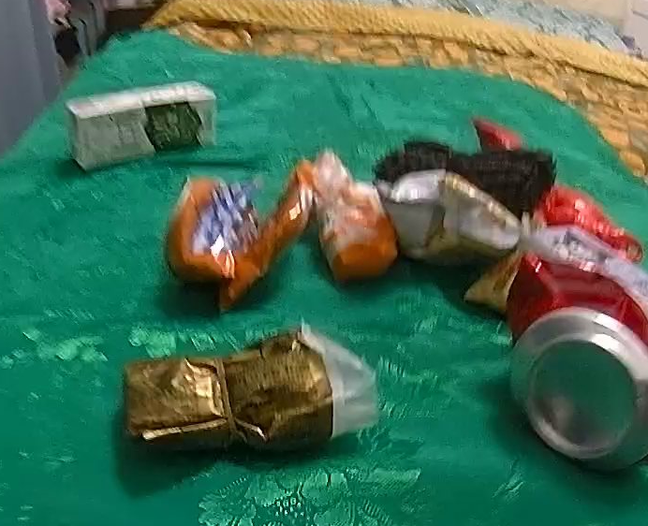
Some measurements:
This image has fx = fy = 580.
dist point <367, 21> to point <257, 270>? Report lengths in cm. -> 112.3 centimetres
Can you tell how far point <531, 73> is from the camera? Report lengths in cm. -> 103.8 centimetres
please estimate depth for the gold wrapper seen at <235, 401>
Report lengths in cm. -> 19.9 centimetres
Which one is closer up, point <136, 323> or point <154, 471>? -> Point <154, 471>
Tell me how far into the scene point <257, 270> sits, measured from the camera. Report lengths in cm. -> 28.2 centimetres
Which has the larger distance to the camera, point <30, 333> or point <367, 21>? -> Point <367, 21>
